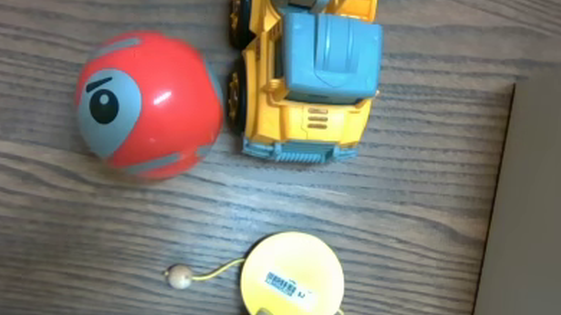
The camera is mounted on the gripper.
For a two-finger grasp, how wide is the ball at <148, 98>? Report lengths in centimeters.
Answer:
About 5.5 cm, judging by the image.
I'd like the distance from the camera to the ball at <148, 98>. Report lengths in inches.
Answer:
6.6 in or so.
